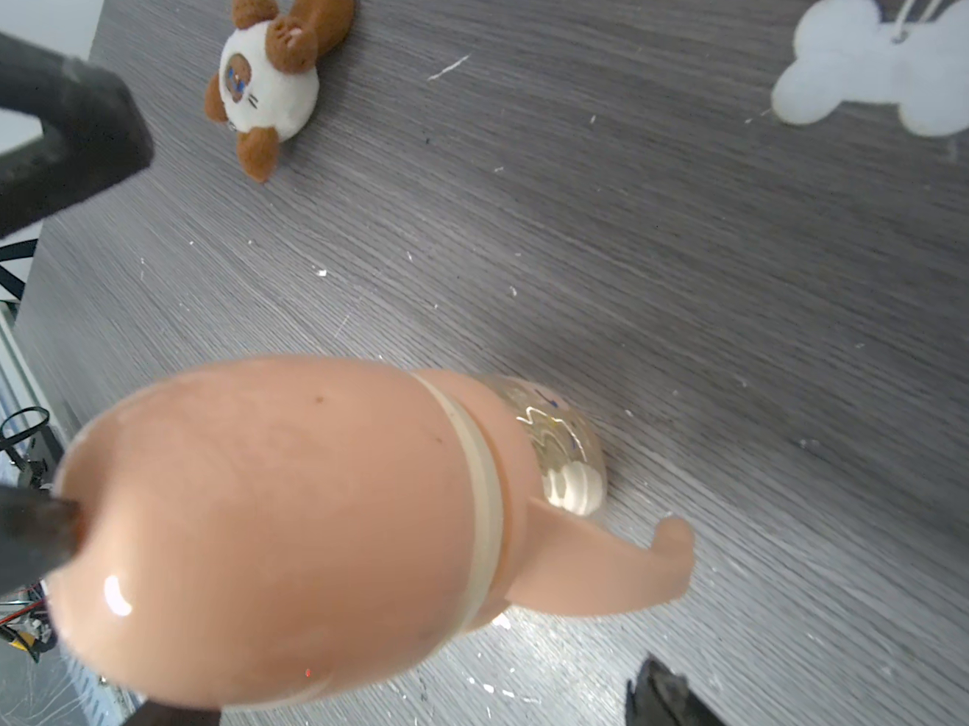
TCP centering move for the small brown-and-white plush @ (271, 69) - left: 9 centimetres; up: 12 centimetres
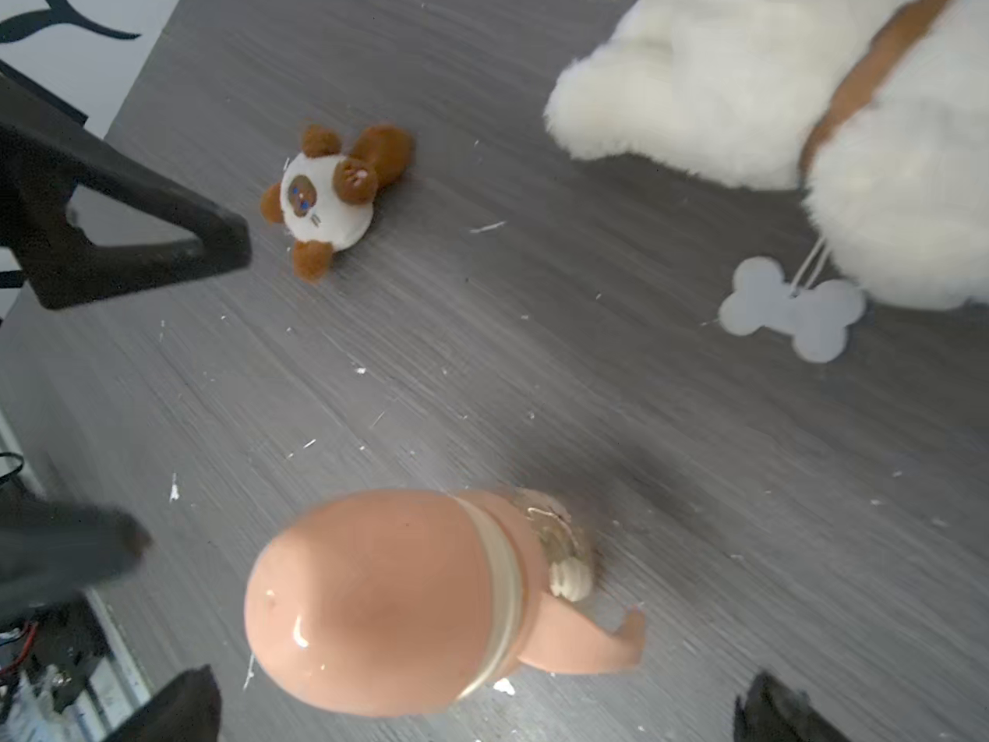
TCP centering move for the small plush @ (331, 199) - left: 11 centimetres; up: 5 centimetres
